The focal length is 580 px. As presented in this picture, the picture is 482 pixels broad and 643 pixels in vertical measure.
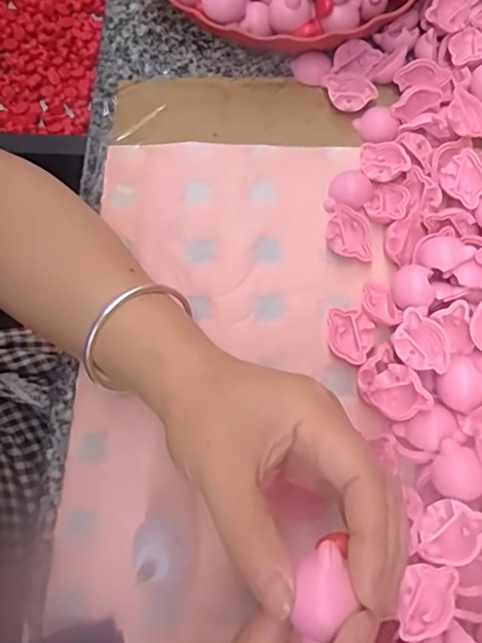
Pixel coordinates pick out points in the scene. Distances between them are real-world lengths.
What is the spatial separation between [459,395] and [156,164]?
0.768ft

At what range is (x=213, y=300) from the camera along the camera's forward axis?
14.16 inches

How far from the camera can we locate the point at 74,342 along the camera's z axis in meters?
0.324

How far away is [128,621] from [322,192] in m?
0.263

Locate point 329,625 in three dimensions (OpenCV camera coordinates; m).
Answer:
(0.032, 0.105, 0.223)

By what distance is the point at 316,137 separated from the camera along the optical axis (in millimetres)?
377

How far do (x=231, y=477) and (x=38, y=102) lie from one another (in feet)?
1.919

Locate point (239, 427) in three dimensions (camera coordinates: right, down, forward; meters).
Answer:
(0.000, 0.041, 0.241)

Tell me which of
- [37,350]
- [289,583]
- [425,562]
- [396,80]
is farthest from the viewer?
[37,350]

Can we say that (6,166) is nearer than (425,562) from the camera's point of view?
No

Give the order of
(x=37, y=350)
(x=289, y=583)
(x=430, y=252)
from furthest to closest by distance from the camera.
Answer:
(x=37, y=350) > (x=430, y=252) > (x=289, y=583)

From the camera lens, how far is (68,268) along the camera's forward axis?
1.026 feet

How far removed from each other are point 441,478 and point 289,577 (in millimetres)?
119

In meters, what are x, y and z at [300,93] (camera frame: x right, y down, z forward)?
(0.042, -0.161, 0.385)

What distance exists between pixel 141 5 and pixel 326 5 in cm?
14.9

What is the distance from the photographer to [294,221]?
36.7cm

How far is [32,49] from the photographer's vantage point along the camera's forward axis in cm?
66.2

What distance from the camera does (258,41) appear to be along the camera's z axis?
356mm

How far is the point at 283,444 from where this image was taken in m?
0.244

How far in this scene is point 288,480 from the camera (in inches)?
12.88

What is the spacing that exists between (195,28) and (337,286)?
22.3cm

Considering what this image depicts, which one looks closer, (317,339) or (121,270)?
(121,270)
